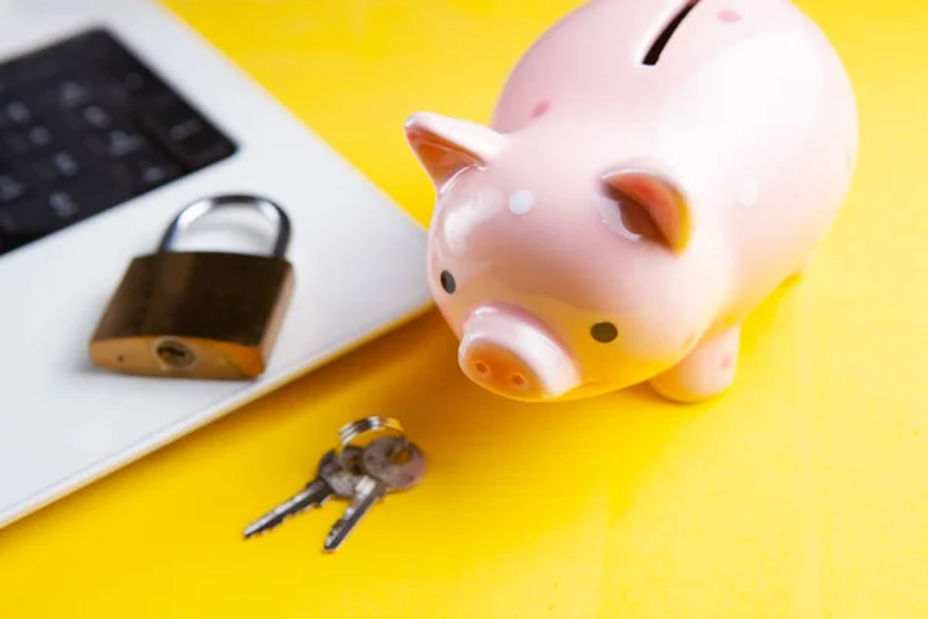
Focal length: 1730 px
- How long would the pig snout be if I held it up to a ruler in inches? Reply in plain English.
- 1 inch.
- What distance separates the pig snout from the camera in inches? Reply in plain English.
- 14 inches, roughly.
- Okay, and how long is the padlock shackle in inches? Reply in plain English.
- I'd guess 1 inch.
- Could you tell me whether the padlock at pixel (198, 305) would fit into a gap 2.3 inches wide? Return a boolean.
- true
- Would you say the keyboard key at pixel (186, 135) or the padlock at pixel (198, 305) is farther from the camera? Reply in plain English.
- It would be the keyboard key.
